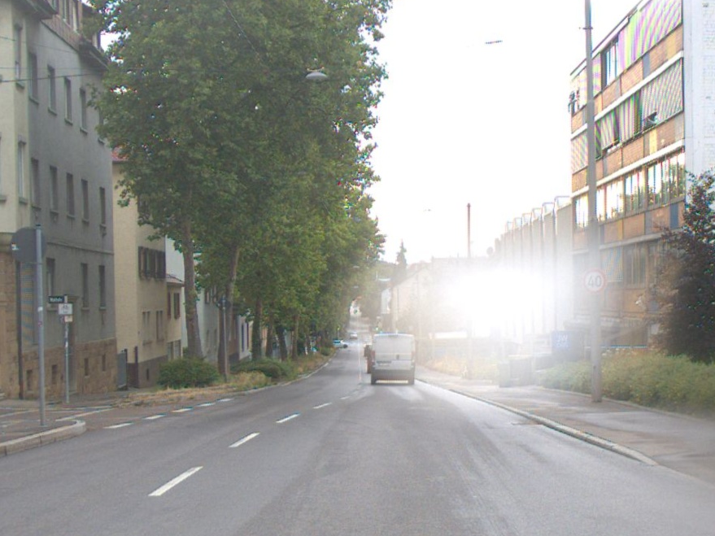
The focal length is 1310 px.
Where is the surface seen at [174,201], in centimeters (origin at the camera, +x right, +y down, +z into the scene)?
(-523, -181, 3792)

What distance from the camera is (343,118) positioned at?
43284 millimetres

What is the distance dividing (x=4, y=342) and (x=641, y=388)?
19.0 m

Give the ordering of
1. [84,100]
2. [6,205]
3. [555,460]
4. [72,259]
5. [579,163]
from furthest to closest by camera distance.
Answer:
1. [579,163]
2. [84,100]
3. [72,259]
4. [6,205]
5. [555,460]

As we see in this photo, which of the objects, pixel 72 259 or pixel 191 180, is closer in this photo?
pixel 191 180

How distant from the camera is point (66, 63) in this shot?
47.0 metres

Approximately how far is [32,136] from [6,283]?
18.2ft

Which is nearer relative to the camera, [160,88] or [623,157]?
[160,88]

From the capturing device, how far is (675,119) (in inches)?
2093

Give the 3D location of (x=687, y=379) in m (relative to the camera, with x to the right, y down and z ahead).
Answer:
(6.33, 2.03, 24.94)

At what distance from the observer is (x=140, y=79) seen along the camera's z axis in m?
36.9

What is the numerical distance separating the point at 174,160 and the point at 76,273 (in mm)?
11510

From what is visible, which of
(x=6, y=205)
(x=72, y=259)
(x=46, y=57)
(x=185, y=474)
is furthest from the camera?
(x=72, y=259)

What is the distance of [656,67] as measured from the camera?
5674cm

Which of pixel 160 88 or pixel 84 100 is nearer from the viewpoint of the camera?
pixel 160 88

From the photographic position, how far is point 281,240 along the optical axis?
2339 inches

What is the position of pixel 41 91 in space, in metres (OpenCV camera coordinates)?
(-10.18, -5.41, 42.95)

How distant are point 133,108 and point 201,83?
3185 mm

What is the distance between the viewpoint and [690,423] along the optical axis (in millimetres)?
21819

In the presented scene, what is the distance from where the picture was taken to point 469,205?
6474 cm

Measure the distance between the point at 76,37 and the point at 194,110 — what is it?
13799mm

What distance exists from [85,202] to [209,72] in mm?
15101

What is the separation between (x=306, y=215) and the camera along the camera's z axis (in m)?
65.7
